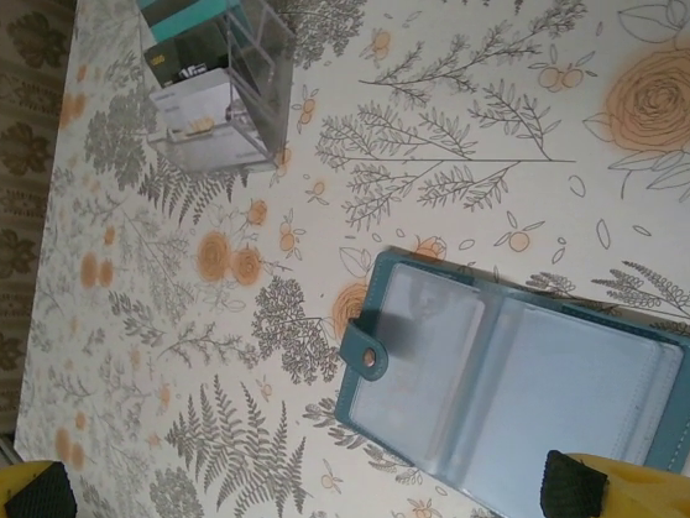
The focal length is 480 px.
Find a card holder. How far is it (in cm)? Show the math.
Pixel: (521, 409)
Edge pixels: (477, 502), (540, 296)
Apparent size = √((540 - 477)² + (502 - 296)²) = 215 px
True size ≈ 10.1 cm
Distance = focal length · true size / apparent size = 480 · 10.1 / 215 = 22.5 cm
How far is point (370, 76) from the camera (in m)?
0.291
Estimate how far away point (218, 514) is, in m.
0.362
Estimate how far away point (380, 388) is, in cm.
26.5
